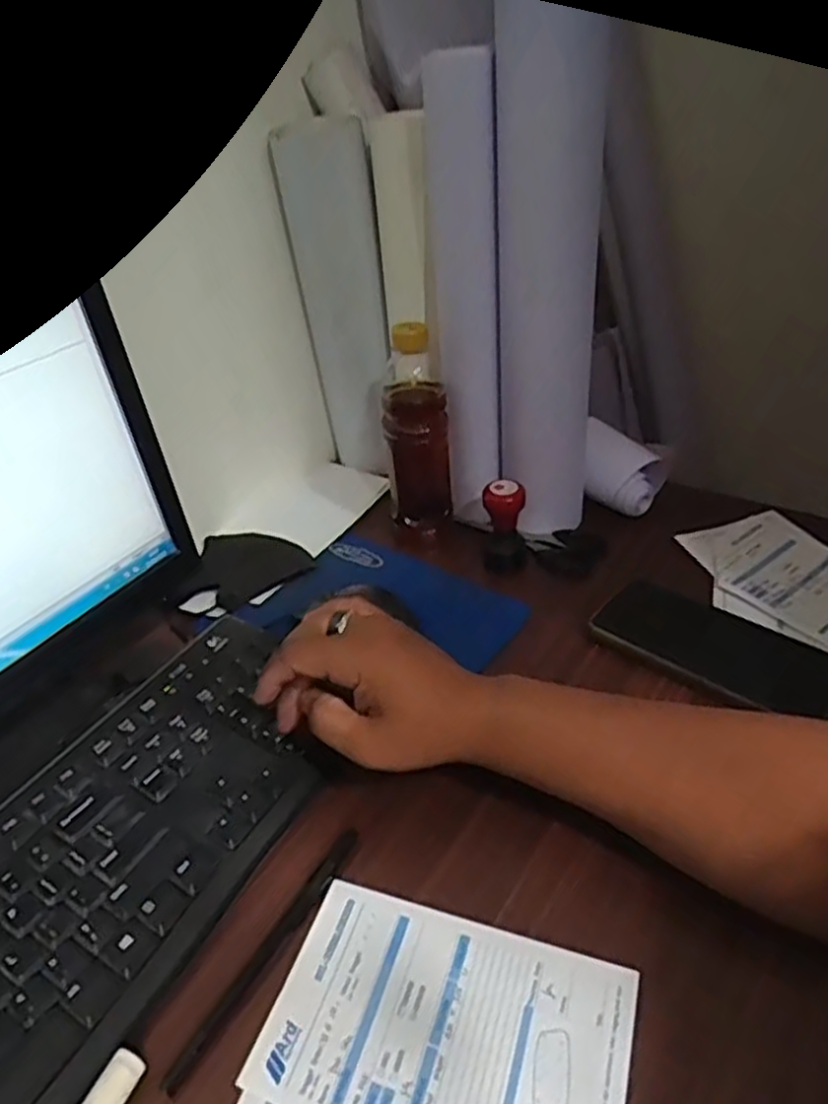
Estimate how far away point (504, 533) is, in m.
0.601
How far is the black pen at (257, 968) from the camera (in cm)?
38.3
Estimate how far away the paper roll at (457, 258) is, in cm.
59.9
